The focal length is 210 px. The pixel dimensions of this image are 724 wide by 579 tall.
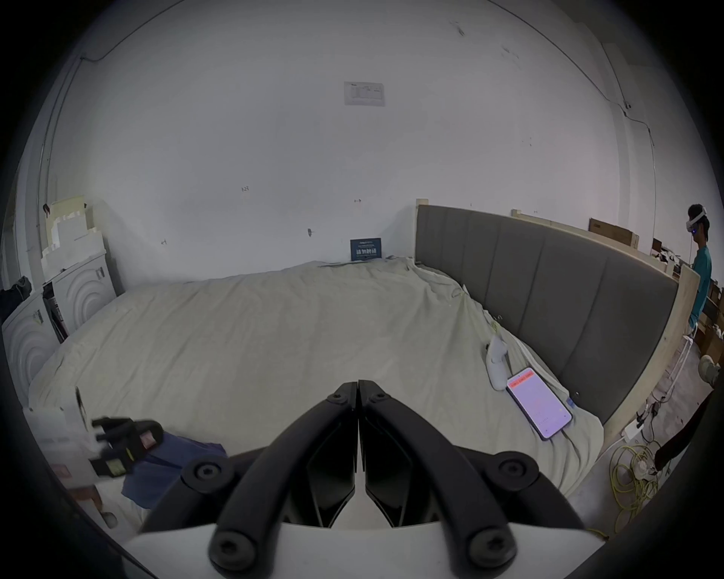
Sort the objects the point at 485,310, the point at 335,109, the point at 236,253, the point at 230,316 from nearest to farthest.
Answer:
the point at 485,310 → the point at 230,316 → the point at 335,109 → the point at 236,253

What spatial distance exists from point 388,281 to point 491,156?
119.1cm

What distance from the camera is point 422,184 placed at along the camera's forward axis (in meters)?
1.12

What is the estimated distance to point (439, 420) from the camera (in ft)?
1.04

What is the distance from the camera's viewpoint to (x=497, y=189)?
47.21 inches

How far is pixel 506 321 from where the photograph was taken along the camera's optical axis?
0.49 meters

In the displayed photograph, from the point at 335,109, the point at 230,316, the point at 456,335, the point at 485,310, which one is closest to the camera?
the point at 456,335

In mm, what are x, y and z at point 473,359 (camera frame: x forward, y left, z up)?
(436, -254, -160)

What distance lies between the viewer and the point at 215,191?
3.050ft

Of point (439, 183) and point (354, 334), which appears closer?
point (354, 334)

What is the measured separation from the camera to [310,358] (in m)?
0.48

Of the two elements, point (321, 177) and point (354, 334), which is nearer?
point (354, 334)

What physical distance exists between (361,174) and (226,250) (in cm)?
87.4

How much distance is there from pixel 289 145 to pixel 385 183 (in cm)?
56.5

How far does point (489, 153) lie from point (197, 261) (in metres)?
2.01

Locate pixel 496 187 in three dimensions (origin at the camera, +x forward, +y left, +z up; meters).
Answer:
(1.194, -0.928, 0.711)

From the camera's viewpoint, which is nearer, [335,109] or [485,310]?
[485,310]

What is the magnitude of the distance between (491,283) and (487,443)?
0.44m

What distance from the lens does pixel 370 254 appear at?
1.24 m

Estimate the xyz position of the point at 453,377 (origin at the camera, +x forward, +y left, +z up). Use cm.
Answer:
(39.9, -19.0, -18.3)

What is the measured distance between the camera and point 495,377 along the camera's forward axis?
0.36m

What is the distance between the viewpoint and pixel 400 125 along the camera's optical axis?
96.2cm

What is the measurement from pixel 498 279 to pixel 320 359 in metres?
0.52
